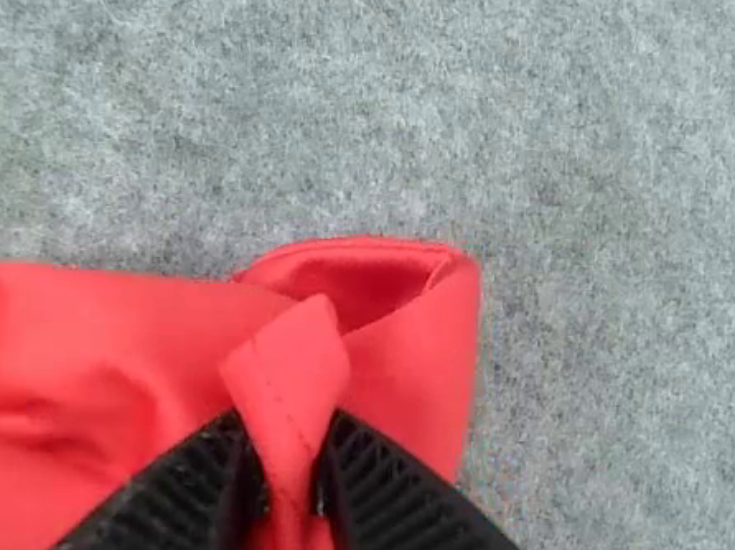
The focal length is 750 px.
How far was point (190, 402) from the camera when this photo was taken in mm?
145

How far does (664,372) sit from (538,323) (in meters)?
0.05

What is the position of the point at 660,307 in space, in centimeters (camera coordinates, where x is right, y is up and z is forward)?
(9.0, -1.0, 23.5)

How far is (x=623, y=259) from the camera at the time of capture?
23.2 cm

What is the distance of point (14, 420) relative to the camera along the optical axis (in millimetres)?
145

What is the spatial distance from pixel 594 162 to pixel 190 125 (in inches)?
4.75

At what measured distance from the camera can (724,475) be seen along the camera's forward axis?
23.8 cm

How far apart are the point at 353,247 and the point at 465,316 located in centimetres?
3.1

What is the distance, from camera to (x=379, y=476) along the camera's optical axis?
11.4cm

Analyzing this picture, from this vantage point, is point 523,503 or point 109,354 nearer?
point 109,354

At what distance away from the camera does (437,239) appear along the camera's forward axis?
0.684ft

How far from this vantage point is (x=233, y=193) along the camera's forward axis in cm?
18.8

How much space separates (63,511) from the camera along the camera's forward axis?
0.14m

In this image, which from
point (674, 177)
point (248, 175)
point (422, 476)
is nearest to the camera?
point (422, 476)

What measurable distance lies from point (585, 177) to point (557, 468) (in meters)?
0.09

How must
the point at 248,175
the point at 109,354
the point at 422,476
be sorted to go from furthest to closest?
1. the point at 248,175
2. the point at 109,354
3. the point at 422,476

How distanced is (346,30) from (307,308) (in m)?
0.10

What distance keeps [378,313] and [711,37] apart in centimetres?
15.7

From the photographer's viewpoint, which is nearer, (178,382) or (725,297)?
(178,382)

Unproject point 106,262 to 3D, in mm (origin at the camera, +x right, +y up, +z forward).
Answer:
(-62, 3, 174)

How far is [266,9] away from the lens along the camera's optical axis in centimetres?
19.6

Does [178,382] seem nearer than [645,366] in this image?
Yes

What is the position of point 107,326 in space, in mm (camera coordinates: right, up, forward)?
(-50, -10, 142)
